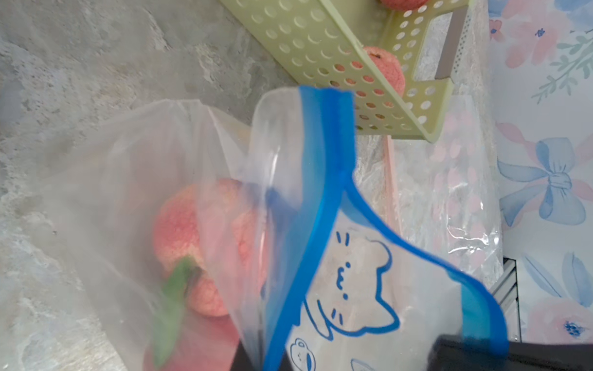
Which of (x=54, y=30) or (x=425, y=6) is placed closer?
(x=54, y=30)

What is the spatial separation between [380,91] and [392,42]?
13.9 cm

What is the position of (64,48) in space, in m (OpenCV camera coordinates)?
(-0.126, -0.069, 0.159)

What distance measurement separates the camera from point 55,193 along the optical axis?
0.535 ft

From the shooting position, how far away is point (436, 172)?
17.81 inches

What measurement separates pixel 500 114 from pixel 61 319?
716 mm

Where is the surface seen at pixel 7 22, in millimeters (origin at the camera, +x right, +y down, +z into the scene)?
(-143, -75, 141)

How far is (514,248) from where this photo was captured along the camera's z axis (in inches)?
26.90

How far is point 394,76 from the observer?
0.269 m

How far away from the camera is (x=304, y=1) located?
0.619 ft

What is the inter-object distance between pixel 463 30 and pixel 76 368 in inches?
14.86

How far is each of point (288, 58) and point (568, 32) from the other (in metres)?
0.549

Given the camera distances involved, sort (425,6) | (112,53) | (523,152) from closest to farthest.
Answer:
(112,53)
(425,6)
(523,152)

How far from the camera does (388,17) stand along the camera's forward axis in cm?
36.3

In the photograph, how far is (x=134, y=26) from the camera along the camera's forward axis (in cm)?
18.2

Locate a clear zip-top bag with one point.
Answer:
[352,297]

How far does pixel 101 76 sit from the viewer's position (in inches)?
6.80

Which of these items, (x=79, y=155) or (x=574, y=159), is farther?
(x=574, y=159)
